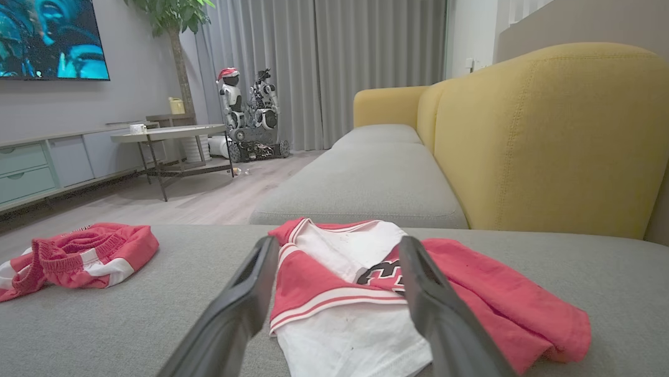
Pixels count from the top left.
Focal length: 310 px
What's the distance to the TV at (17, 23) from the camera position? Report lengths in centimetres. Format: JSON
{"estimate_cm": 196.1}

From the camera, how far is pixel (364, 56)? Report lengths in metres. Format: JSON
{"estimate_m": 3.657}

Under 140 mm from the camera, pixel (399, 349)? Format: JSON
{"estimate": false}

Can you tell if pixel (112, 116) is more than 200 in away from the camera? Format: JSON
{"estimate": false}

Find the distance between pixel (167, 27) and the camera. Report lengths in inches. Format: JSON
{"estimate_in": 126.5}

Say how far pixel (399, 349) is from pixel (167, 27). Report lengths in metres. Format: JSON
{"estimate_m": 3.864}

